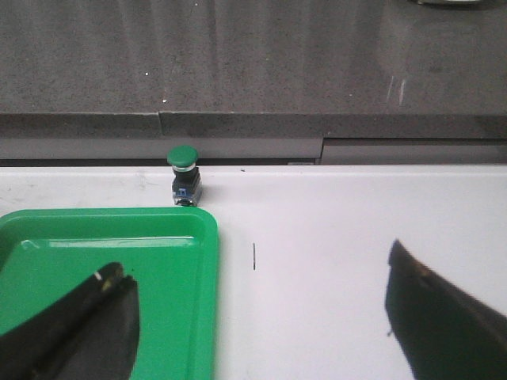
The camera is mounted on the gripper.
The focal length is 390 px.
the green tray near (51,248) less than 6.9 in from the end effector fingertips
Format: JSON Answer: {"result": false}
